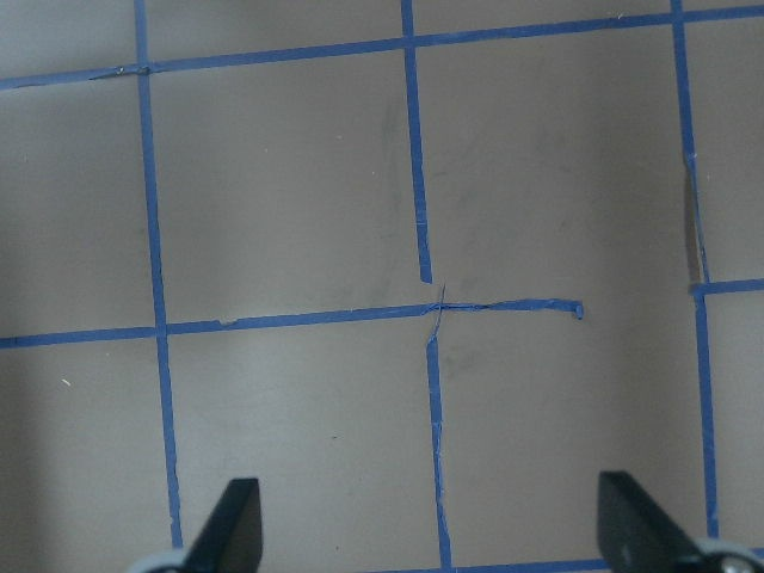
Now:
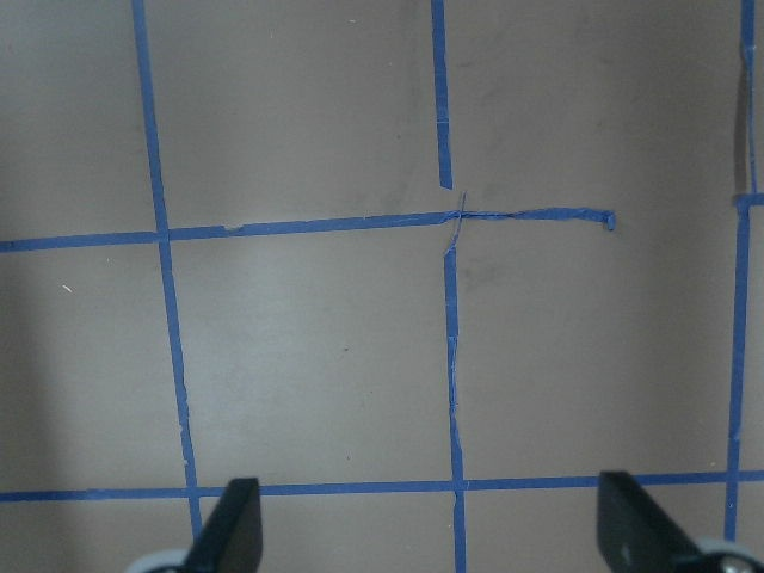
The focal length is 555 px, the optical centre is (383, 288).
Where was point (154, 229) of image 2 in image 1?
[153, 324]
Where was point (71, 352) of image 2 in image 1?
[65, 445]
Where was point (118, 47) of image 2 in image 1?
[126, 160]
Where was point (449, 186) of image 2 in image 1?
[429, 281]
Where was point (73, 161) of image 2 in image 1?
[79, 262]
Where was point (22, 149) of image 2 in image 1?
[31, 252]
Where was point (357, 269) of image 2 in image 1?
[345, 359]
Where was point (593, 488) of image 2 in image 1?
[581, 572]
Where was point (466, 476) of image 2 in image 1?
[454, 564]
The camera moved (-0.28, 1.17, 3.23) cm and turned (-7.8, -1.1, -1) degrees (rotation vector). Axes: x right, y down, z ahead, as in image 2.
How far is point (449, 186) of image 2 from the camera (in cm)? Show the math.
Match in image 1: (429, 281)
Lens distortion: small
Without the rotation = (429, 281) rotated by (7.8, 1.1, 1) degrees = (441, 206)
Disparity in y = 206 - 186 = 20 px
Pixels from centre = 206 - 288 = -82 px
Depth = (focal length * move down - pixels from centre * move ahead) / disparity = (555 * 1.17 - (-82) * 3.23) / 20 = (649.35 - (-264.86)) / 20 = 914.21 / 20 = 45.7 cm
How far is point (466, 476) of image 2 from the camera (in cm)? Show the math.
Match in image 1: (454, 564)
Lens distortion: small
Without the rotation = (454, 564) rotated by (7.8, 1.1, 1) degrees = (457, 477)
Disparity in x = 457 - 466 = -9 px, too small to triangulate
Estimated depth ~ 50.9 cm
